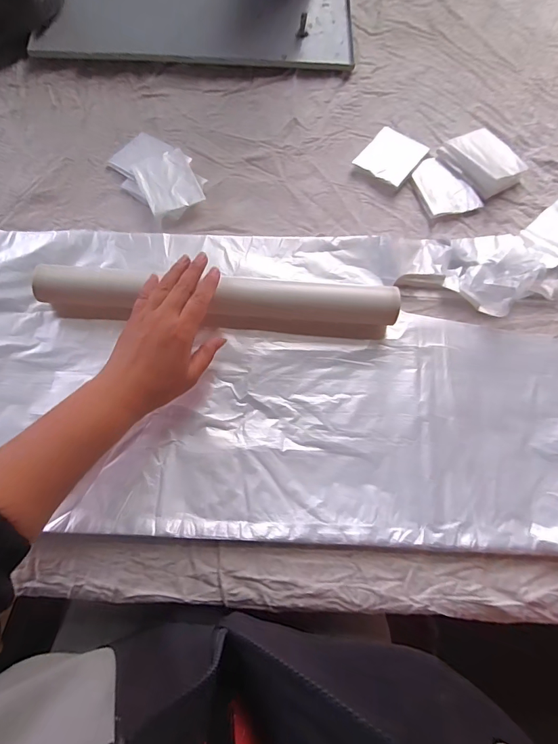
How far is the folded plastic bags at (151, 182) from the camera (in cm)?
49.5
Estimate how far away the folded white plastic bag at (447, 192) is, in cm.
48.8
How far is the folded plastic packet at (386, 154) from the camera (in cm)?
50.2
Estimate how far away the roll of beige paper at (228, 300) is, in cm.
41.1
